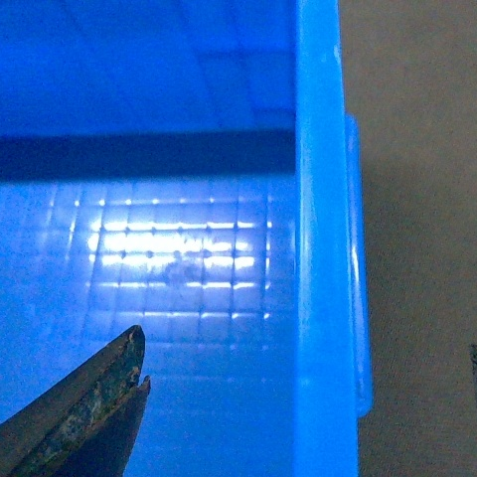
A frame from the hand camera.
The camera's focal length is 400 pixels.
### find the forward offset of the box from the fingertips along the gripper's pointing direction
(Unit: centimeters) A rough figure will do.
24

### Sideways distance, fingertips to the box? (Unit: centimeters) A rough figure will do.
left 11

